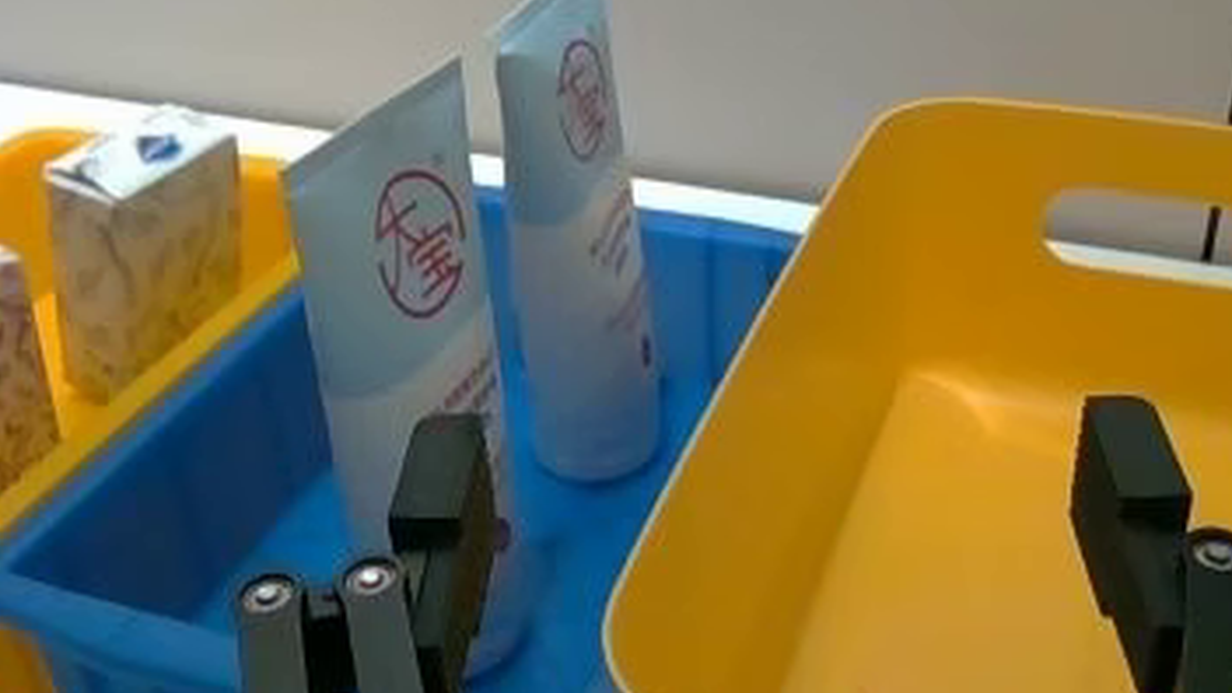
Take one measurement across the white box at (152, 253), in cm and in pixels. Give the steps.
Physical size ≈ 6.7 cm
Endpoints: (56, 261), (241, 246)
Apparent size = √((241 - 56)² + (261 - 246)²) = 186 px
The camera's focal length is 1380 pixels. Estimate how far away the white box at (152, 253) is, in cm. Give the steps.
Distance from the camera = focal length × physical size / apparent size = 1380 × 6.7 / 186 = 49.7 cm
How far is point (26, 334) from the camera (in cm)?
41.1
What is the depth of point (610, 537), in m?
0.47
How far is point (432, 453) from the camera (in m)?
0.17
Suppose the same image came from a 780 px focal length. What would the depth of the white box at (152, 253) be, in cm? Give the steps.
Distance from the camera = focal length × physical size / apparent size = 780 × 6.7 / 186 = 28.1 cm
